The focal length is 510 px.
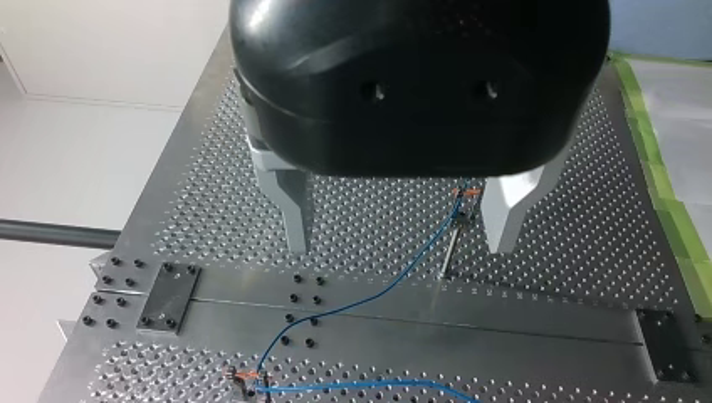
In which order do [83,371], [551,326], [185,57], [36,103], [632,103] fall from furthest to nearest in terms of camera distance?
[36,103]
[185,57]
[632,103]
[551,326]
[83,371]

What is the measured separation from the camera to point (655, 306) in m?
0.680

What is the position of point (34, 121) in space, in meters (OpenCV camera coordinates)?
(-1.197, -0.350, 1.871)

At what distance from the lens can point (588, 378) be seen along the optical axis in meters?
0.608

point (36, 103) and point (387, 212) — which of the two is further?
point (36, 103)

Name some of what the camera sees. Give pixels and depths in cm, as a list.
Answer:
- post [454, 240]: 64.3 cm

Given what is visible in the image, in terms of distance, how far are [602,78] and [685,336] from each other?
0.584 metres

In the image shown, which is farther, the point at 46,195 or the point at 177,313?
the point at 46,195

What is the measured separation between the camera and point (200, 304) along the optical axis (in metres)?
0.647

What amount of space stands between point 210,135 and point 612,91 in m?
0.767

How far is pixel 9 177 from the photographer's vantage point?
168.6 cm

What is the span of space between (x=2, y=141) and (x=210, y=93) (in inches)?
51.37

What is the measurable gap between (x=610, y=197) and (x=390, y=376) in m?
0.473

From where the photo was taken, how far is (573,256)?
28.74 inches

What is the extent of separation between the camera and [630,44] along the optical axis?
1138mm

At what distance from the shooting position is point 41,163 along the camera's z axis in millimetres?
1729

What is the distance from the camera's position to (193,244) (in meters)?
0.709

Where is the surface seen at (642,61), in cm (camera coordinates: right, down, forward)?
(59.8, -33.3, 109.1)
